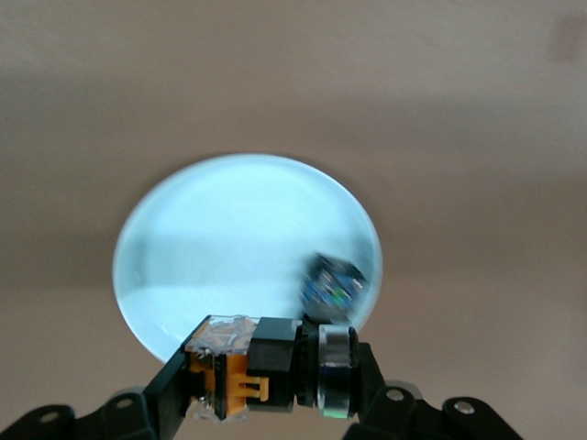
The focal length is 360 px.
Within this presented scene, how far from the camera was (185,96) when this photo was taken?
21.4 centimetres

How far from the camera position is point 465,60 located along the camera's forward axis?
0.767ft

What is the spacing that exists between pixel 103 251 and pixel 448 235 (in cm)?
26.0

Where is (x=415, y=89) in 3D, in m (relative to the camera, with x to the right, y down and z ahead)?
(0.080, -0.090, 0.236)

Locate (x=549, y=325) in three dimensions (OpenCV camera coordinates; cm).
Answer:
(25.2, 10.1, 35.0)

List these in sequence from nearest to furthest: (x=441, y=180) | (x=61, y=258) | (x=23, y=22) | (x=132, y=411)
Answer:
(x=132, y=411)
(x=23, y=22)
(x=61, y=258)
(x=441, y=180)

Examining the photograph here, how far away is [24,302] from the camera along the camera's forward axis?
0.810 feet

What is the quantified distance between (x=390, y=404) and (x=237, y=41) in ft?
0.658

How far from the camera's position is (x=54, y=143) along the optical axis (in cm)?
21.1

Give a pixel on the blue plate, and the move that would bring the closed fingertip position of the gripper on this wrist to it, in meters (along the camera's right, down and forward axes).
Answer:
(229, 247), offset (-0.037, -0.046, 0.091)

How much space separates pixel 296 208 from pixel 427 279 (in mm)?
134

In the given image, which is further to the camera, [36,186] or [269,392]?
[36,186]

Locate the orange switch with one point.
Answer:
(261,366)

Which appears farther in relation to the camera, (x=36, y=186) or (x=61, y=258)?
(x=61, y=258)

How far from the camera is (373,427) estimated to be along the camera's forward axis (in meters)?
0.090

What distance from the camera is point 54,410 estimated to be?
0.103 metres

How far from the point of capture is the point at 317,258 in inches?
10.43

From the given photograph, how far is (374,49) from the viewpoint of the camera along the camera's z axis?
0.222 metres

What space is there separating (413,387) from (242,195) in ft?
0.853
